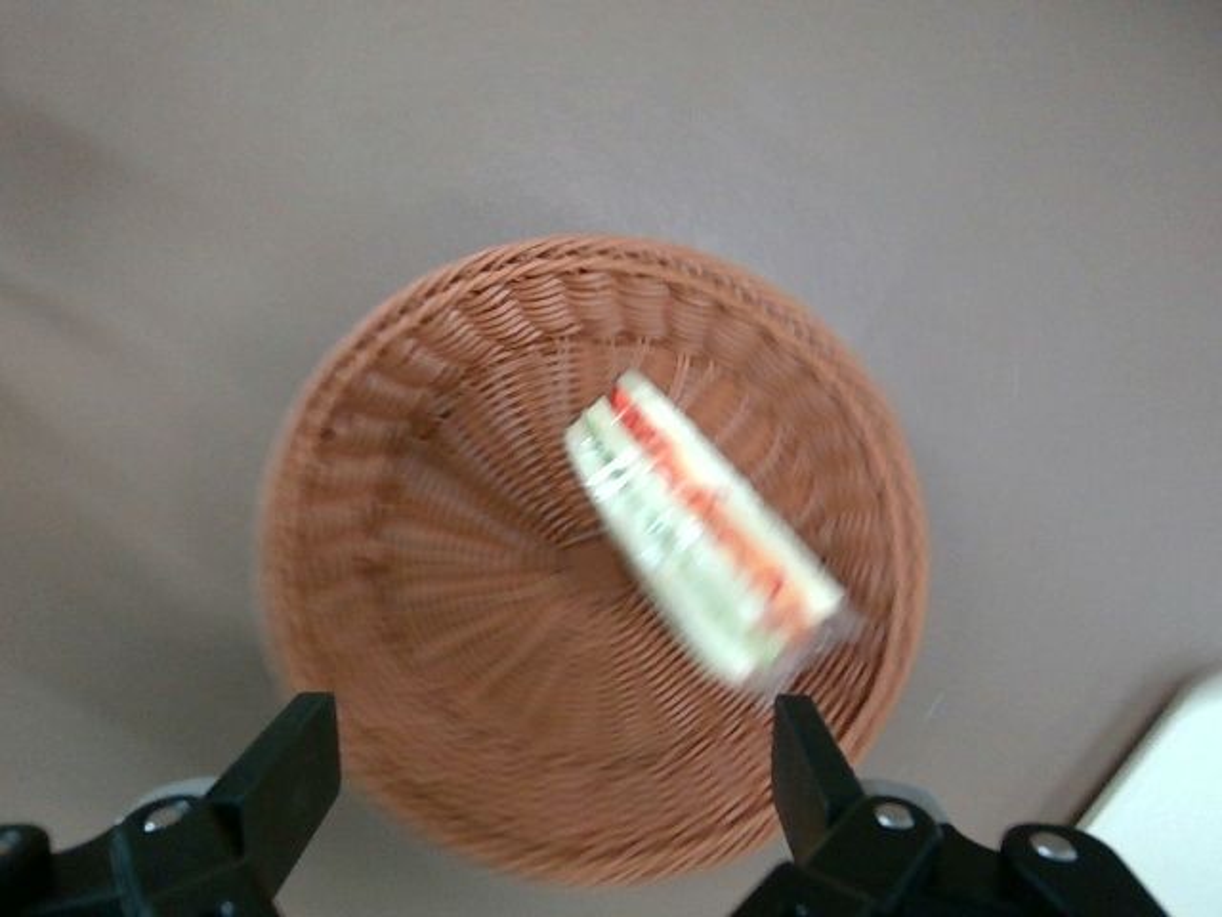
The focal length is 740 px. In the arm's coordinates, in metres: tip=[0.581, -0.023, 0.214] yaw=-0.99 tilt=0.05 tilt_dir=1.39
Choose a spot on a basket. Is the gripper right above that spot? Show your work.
Basket: at (459, 572)
Going straight down, the gripper lands at: (604, 520)
Offset right in the image ≈ -0.072 m
Offset up in the image ≈ -0.026 m
Image right, in the arm's axes = (cos(yaw), sin(yaw)) = (cos(-0.99), sin(-0.99)) = (0.549, -0.836)
Image up, in the arm's axes = (-sin(yaw), cos(yaw)) = (0.836, 0.549)
Move = offset right · image right + offset up · image up = -0.072 · (0.549, -0.836) + (-0.026) · (0.836, 0.549) = (-0.061, 0.046) m
Goal = tip + move = (0.581, -0.023) + (-0.061, 0.046) = (0.520, 0.023) m
Length of the move = √((-0.061)² + 0.046²) = 0.076 m
Lined up (within 0.02 m)? 0.076 ≥ 0.02, so no
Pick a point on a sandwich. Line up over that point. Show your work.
Sandwich: at (701, 528)
Going straight down, the gripper lands at: (604, 520)
Offset right in the image ≈ 0.039 m
Offset up in the image ≈ 0.016 m
Image right, in the arm's axes = (cos(yaw), sin(yaw)) = (cos(-0.99), sin(-0.99)) = (0.549, -0.836)
Image up, in the arm's axes = (-sin(yaw), cos(yaw)) = (0.836, 0.549)
Move = offset right · image right + offset up · image up = 0.039 · (0.549, -0.836) + 0.016 · (0.836, 0.549) = (0.035, -0.024) m
Goal = tip + move = (0.581, -0.023) + (0.035, -0.024) = (0.616, -0.047) m
Length of the move = √(0.035² + (-0.024)²) = 0.042 m
Lined up before moving (within 0.02 m)? 0.042 ≥ 0.02, so no
